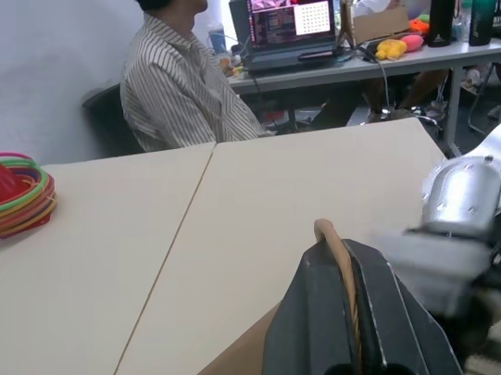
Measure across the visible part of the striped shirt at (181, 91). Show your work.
Physical size ≈ 28.7 cm
Opposite edges: (130, 127), (218, 66)
Size in the image = √((218 - 130)² + (127 - 66)²) = 107 px
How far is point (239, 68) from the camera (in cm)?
125.2
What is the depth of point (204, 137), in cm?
93.0
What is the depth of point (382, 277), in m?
0.072
